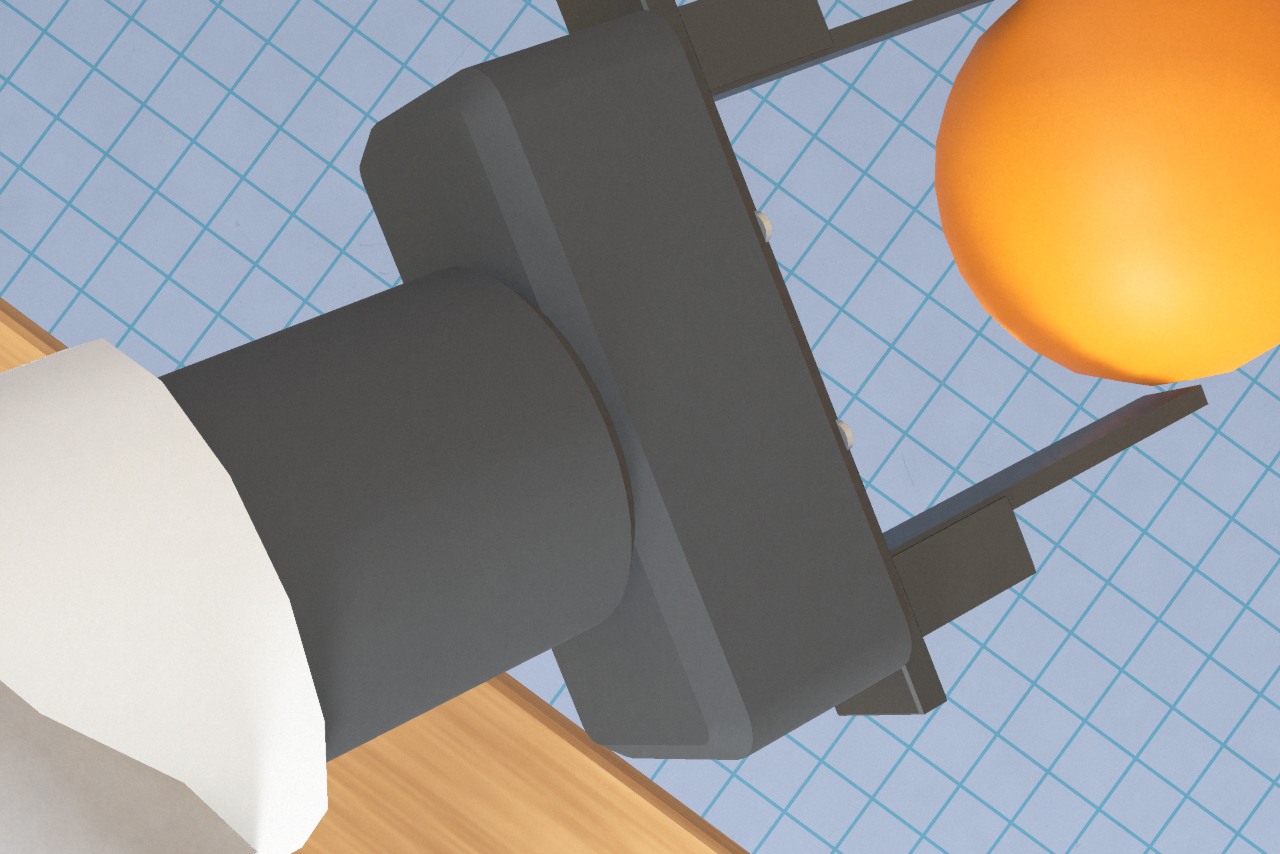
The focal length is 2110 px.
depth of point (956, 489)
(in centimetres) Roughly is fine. 145 cm
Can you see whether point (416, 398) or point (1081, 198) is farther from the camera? point (1081, 198)
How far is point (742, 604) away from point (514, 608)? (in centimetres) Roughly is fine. 4 cm
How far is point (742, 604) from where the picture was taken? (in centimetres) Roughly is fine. 30 cm
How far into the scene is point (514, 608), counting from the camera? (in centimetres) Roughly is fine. 28 cm
